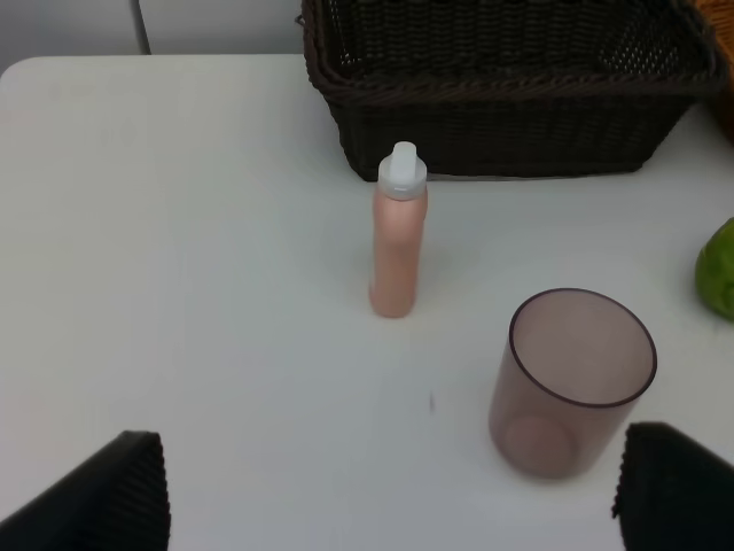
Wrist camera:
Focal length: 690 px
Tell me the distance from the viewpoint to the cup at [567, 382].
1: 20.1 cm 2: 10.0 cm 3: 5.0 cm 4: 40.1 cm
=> 4
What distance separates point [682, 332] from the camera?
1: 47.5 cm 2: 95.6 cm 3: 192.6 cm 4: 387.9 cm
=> 1
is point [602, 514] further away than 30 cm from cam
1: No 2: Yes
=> 2
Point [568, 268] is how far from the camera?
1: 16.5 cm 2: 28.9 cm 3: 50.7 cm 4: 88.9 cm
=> 3
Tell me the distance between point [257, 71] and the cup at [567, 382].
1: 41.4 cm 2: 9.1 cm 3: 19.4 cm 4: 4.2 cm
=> 1
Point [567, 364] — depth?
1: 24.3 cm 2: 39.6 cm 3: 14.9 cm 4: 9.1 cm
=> 2
